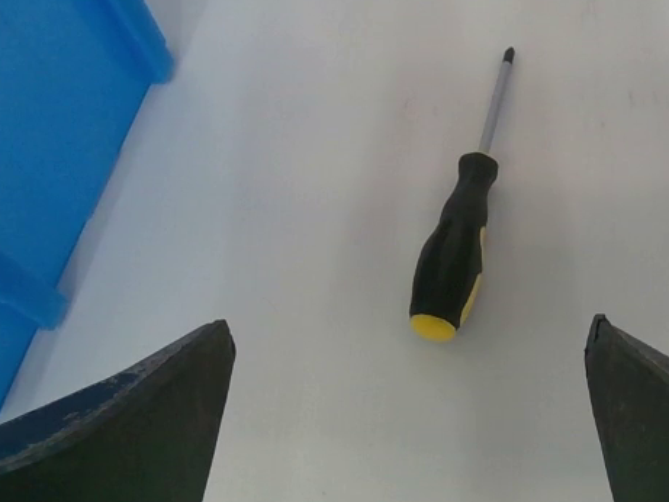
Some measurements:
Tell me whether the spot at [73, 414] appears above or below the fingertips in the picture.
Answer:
Below.
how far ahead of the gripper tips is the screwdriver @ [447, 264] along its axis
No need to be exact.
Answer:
7 centimetres.
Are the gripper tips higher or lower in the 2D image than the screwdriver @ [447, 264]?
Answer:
Lower.
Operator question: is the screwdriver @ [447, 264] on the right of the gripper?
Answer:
Yep.
